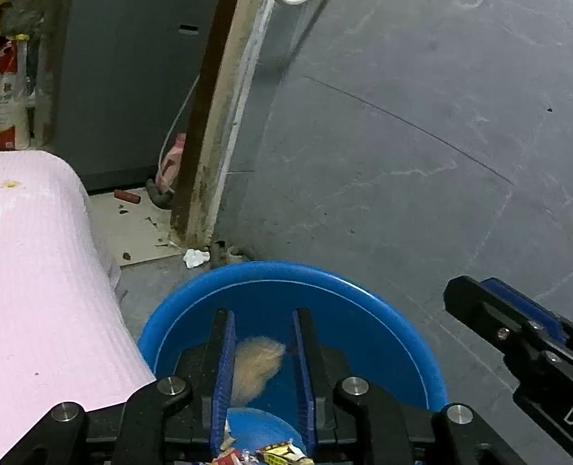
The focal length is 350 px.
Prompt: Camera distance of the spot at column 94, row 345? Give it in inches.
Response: about 5.1 in

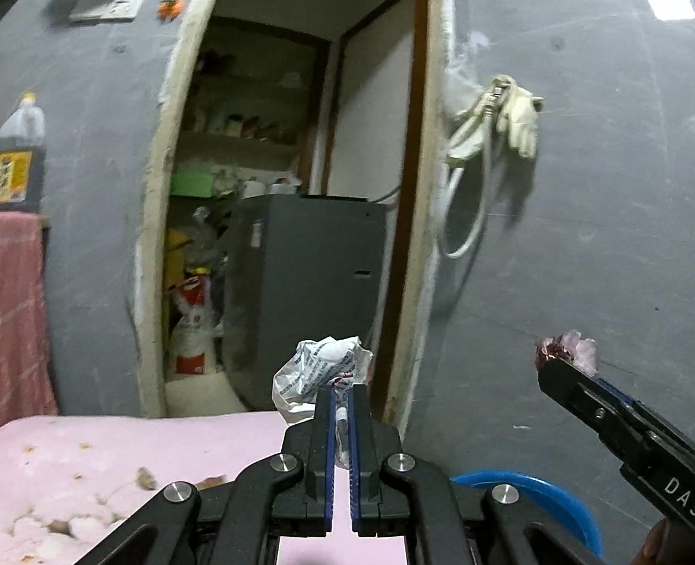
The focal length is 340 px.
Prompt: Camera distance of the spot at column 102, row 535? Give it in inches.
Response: about 5.9 in

